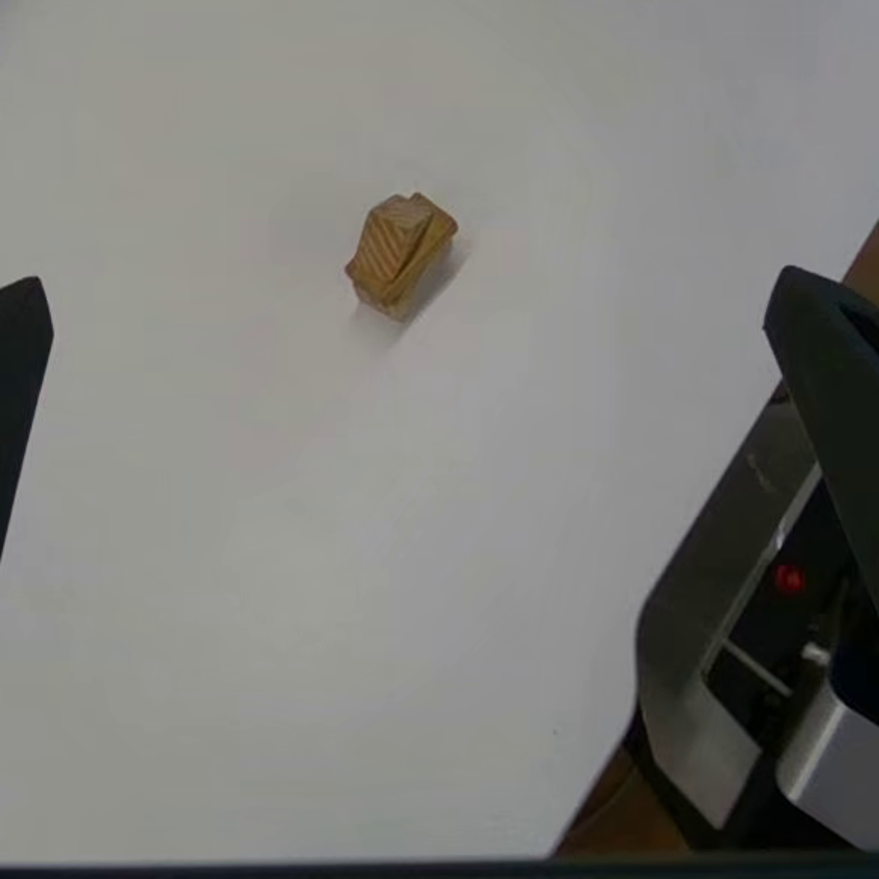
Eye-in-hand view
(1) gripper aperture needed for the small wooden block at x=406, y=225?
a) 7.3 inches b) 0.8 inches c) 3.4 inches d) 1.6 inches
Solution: d) 1.6 inches
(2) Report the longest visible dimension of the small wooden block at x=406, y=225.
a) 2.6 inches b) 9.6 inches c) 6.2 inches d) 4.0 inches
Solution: a) 2.6 inches
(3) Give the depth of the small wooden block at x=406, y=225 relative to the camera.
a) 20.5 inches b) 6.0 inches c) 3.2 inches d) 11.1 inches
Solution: a) 20.5 inches
